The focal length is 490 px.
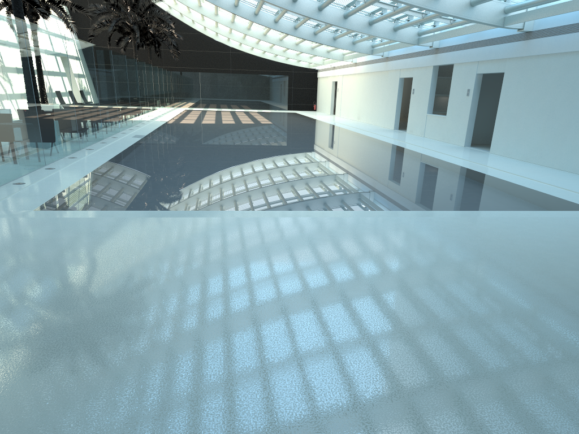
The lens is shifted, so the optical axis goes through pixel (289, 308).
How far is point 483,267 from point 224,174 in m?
6.60

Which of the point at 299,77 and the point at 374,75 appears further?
the point at 299,77

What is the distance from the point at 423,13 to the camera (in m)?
15.4

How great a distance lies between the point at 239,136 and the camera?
18.4m

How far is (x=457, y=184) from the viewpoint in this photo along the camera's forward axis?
32.6 ft

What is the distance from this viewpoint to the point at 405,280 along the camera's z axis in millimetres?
4613

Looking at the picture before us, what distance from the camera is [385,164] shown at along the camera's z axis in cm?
1245

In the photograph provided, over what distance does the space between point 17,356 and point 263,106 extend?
40931mm

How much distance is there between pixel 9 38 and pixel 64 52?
10.9 feet

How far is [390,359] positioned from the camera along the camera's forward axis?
127 inches

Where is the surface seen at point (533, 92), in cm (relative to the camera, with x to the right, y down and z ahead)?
(646, -573, 1306)

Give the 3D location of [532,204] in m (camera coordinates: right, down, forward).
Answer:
(4.09, -1.74, 8.27)

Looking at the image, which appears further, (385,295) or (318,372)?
(385,295)

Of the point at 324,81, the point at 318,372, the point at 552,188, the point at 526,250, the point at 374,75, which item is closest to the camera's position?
the point at 318,372

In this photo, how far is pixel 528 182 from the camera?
10.3 metres

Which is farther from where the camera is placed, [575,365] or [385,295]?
[385,295]

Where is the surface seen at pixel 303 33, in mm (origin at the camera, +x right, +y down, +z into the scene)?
(677, -12949, 23146)

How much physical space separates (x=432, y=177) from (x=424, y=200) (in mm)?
2757

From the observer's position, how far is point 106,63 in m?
16.0

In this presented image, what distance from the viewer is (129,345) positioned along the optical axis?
10.8ft

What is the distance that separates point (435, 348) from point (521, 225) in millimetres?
4193

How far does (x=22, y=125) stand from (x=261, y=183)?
4498mm

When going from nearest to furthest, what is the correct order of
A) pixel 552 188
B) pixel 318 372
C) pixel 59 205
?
pixel 318 372 → pixel 59 205 → pixel 552 188
